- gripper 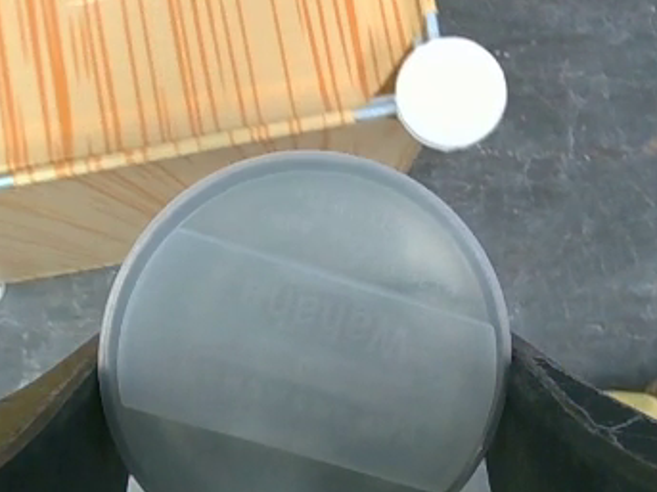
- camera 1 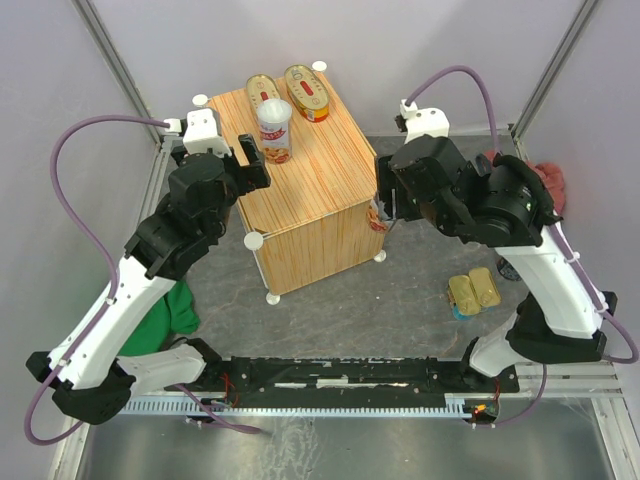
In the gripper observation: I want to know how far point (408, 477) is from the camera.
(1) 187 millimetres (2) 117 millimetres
2
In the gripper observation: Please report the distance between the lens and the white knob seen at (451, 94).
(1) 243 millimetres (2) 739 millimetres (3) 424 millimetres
1
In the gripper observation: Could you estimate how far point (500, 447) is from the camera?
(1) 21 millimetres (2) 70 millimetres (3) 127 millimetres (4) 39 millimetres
3
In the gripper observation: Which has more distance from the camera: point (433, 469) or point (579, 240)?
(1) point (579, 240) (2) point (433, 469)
1
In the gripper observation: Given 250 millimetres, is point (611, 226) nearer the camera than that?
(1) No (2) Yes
1
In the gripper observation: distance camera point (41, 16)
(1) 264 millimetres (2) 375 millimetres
1
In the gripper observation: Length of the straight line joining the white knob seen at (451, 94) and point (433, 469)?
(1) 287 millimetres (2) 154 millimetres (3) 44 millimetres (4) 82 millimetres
2
